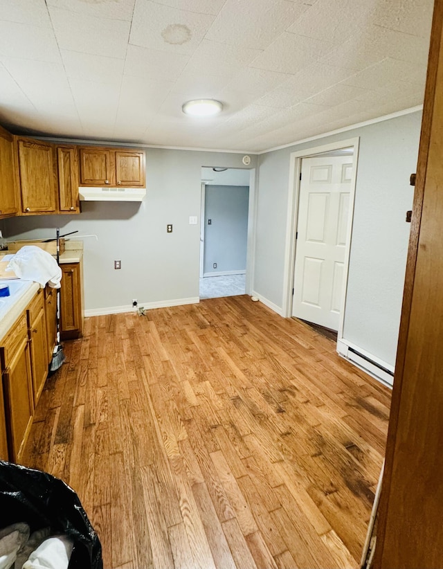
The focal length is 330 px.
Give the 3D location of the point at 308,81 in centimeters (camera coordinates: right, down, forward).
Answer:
(51, -119, 196)

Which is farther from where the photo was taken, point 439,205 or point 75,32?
point 75,32

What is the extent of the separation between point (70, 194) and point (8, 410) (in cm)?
273

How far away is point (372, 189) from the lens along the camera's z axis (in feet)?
9.65

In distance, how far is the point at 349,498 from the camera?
176 cm

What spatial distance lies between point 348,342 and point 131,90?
113 inches

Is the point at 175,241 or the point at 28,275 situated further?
the point at 175,241

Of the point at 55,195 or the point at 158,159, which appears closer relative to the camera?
the point at 55,195

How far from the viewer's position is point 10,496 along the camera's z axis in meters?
1.08

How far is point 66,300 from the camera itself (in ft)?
11.5

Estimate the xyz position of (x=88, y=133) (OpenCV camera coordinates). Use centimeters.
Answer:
(-146, -165, 365)

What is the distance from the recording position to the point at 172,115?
2.75 m

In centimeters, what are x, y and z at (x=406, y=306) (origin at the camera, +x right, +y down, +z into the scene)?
(52, 6, 93)

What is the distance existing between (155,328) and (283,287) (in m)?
1.76

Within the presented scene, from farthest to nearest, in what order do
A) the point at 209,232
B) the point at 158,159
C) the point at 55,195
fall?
1. the point at 209,232
2. the point at 158,159
3. the point at 55,195

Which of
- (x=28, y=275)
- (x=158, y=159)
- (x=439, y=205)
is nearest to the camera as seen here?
(x=439, y=205)

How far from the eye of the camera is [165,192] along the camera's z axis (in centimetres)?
448

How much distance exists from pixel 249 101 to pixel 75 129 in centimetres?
205

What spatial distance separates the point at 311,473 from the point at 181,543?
2.67 ft

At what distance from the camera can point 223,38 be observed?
4.76 ft

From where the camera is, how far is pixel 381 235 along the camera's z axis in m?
2.88

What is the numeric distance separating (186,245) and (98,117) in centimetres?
213

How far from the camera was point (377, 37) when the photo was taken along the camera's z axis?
4.71 ft
